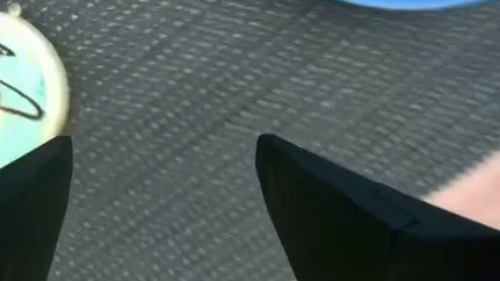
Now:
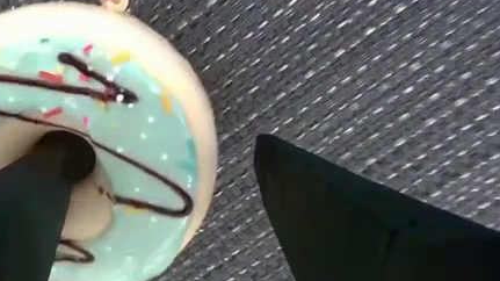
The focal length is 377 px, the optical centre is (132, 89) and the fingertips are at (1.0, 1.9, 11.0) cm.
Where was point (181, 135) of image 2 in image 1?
[36, 74]
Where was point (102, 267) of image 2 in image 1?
out of view
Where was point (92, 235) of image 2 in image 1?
out of view
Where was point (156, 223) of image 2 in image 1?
[24, 123]
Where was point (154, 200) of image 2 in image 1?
[23, 109]
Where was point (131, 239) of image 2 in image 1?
[11, 132]
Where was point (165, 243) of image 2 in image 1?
[29, 136]
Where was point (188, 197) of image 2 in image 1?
[39, 109]
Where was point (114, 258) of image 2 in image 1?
[2, 143]
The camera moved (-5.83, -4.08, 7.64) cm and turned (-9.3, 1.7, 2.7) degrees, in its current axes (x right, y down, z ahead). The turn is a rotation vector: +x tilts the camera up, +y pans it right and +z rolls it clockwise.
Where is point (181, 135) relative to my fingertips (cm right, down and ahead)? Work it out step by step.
In image 1: (36, 74)
Lens distortion: small
Corrected for the turn = (36, 74) rotated by (9.3, -1.7, -2.7) degrees = (20, 16)
Shift in x = 20 − 181 = -161 px
Pixels from centre = 20 − 132 = -112 px
Depth = (focal length × move right − pixels from centre × move ahead) / shift = (377 × (-5.83) − (-112) × 7.64) / (-161) = (-2197.91 − (-855.68)) / (-161) = -1342.23 / (-161) = 8.3 cm
Right of the camera = (x − centre x) × depth / focal length = (181 − 132) × 8.3 / 377 = 1.1 cm
Down from the camera = (y − centre y) × depth / focal length = (135 − 89) × 8.3 / 377 = 1.0 cm
From the fingertips = (right, down, depth) − fingertips = (1.1, 1.0, 8.3) − (1.0, 1.9, 11.0) = (0.1, -0.9, -2.7) cm
Between the fingers? maybe
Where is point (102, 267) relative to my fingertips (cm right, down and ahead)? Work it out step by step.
In image 1: out of view, so can't triangulate
Depth ≈ 9.7 cm
Right of the camera = (x − centre x) × depth / focal length = (102 − 132) × 9.7 / 377 = -0.8 cm
Down from the camera = (y − centre y) × depth / focal length = (267 − 89) × 9.7 / 377 = 4.6 cm
From the fingertips = (right, down, depth) − fingertips = (-0.8, 4.6, 9.7) − (1.0, 1.9, 11.0) = (-1.8, 2.7, -1.3) cm
Between the fingers? no
